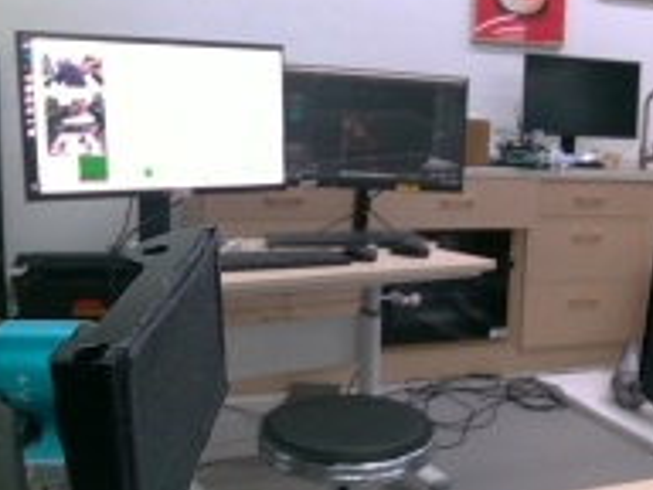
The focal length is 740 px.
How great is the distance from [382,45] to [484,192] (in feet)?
2.90

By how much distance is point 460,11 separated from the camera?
3271 millimetres

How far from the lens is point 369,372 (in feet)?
6.92

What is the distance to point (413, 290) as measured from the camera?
9.231ft

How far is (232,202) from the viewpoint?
2603mm

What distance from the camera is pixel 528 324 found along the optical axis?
9.540 feet

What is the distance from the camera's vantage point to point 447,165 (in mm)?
2025

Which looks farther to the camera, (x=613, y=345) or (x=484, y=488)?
(x=613, y=345)

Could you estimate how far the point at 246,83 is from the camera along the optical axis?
1.80 m

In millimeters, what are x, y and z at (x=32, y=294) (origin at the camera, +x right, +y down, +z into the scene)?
(-1037, 174, 2653)

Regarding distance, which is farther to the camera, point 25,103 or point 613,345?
point 613,345

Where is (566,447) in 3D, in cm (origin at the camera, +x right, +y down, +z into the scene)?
(73.3, 61.7, 221.3)

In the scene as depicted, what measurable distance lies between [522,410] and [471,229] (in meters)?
0.71

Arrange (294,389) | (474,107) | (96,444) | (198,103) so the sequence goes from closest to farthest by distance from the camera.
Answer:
(96,444) < (198,103) < (294,389) < (474,107)

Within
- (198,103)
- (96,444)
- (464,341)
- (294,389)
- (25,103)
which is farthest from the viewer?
(464,341)

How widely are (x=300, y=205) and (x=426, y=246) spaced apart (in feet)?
2.92

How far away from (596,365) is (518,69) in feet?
4.52

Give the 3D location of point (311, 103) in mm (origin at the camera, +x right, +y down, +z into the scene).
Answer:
(-38, -374, 1953)

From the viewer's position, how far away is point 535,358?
2938 mm

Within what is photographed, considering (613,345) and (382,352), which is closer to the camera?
(382,352)

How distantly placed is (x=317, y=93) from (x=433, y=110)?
1.053 feet

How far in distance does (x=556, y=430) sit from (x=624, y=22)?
210.5 cm

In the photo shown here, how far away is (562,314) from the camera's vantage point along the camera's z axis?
294.5 cm
